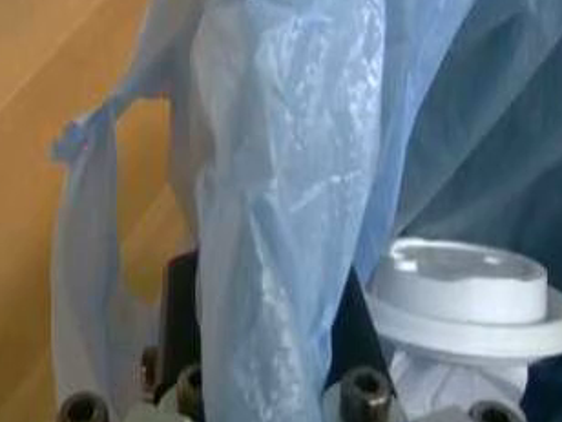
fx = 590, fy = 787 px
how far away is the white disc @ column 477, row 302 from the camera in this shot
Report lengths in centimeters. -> About 23.0 centimeters from the camera.
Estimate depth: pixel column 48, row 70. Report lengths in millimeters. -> 494 millimeters or so.
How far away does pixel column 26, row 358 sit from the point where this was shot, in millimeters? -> About 400 millimeters.
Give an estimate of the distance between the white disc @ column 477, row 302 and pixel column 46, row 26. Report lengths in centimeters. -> I'd say 42.4 centimeters.
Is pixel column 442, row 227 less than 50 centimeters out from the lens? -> Yes
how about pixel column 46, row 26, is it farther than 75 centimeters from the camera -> No
